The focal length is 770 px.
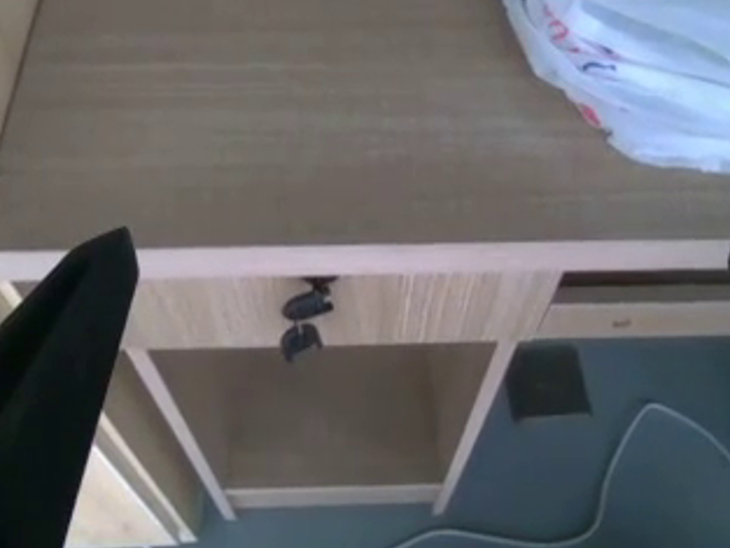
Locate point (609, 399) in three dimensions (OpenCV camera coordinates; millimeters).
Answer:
(349, 181, 1087)

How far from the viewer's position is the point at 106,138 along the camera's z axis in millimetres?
419

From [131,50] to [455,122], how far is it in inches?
7.77

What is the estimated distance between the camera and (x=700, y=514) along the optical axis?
100.8 centimetres

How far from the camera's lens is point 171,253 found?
387 mm

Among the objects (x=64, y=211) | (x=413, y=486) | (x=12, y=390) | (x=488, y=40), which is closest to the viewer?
(x=12, y=390)

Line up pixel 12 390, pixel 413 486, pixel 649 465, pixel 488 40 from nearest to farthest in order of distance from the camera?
pixel 12 390 → pixel 488 40 → pixel 413 486 → pixel 649 465

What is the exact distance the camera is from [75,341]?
102 millimetres

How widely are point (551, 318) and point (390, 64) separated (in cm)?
19.2

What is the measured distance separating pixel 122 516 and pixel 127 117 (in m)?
0.51

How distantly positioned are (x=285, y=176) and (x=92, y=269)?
304mm

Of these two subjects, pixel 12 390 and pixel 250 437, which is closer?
pixel 12 390

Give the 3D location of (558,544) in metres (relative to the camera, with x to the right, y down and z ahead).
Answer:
(0.249, 0.349, 0.977)

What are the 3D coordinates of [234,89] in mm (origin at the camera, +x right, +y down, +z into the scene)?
(-75, -105, 440)

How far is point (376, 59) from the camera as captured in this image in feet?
1.50

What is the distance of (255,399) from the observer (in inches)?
36.24

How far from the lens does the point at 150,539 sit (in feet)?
2.86

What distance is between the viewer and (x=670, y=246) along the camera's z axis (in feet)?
1.30

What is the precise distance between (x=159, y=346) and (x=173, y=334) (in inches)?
0.88

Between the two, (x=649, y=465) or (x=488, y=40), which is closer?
(x=488, y=40)

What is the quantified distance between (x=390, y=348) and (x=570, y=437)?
30.1 centimetres

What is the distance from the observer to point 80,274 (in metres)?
0.11
